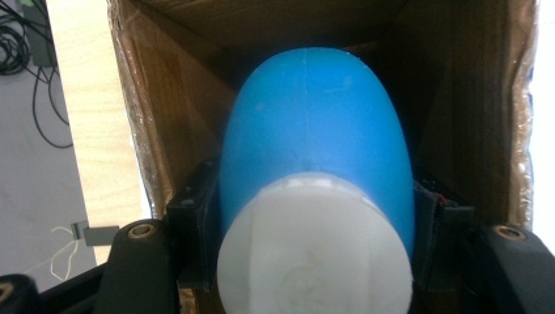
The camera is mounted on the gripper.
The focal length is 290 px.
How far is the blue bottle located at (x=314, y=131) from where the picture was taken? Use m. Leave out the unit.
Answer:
0.072
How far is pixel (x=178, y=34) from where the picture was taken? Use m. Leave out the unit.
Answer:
0.105
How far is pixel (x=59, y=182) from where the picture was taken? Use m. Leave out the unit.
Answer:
1.145
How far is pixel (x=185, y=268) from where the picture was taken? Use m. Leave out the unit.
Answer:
0.072
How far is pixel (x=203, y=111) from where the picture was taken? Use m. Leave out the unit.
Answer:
0.119
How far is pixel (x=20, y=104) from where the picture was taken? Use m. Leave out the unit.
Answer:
1.126
